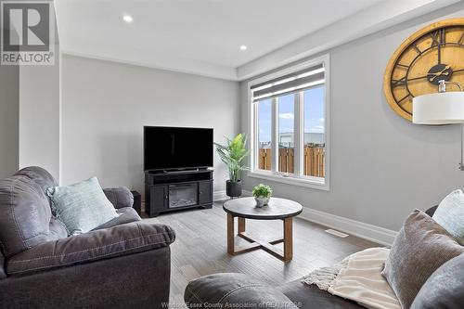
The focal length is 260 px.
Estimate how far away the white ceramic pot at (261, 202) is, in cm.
260.0
